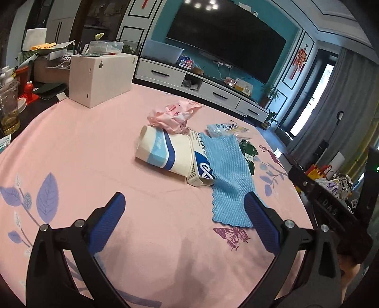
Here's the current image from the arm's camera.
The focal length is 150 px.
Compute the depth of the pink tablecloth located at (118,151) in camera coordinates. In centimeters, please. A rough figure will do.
approximately 22 cm
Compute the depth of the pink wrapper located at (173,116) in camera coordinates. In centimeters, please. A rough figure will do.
approximately 22 cm
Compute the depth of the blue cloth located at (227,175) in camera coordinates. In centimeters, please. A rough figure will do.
approximately 25 cm
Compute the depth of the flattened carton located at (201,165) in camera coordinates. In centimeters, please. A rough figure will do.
approximately 24 cm
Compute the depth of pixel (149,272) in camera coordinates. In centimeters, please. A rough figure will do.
approximately 11 cm
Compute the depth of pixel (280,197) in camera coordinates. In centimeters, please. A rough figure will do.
approximately 28 cm
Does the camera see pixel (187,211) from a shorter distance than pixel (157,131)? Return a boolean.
true
